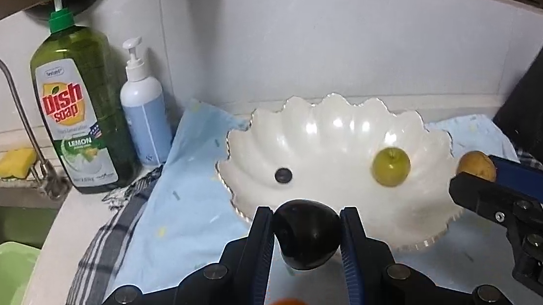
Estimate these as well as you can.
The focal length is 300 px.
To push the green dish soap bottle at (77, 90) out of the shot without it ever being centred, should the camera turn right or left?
Right.

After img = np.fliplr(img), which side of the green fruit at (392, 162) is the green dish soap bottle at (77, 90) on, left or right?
Right.

